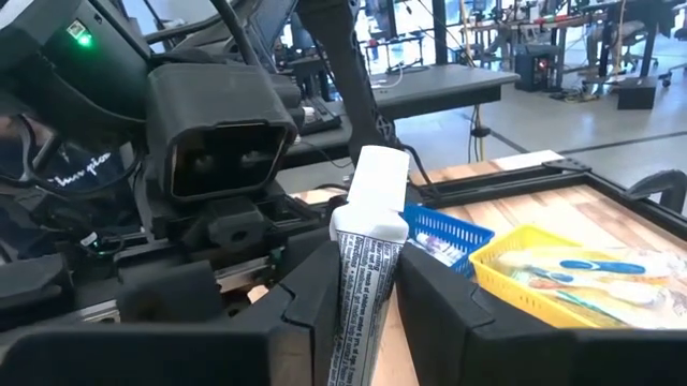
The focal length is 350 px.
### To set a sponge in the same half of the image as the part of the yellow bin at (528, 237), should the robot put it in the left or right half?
right

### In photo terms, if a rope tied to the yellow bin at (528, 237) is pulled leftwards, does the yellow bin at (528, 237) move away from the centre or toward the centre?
toward the centre

